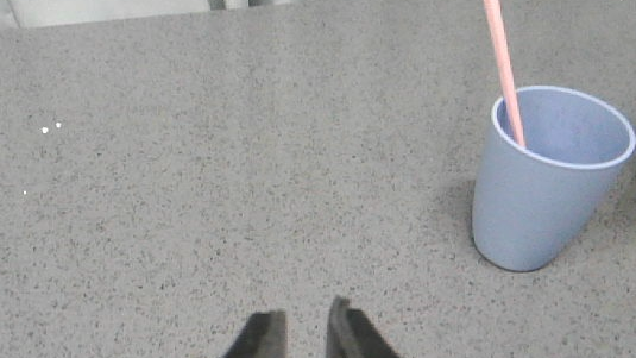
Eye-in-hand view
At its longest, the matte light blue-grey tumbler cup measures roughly 12 centimetres.
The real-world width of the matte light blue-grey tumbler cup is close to 7 centimetres.
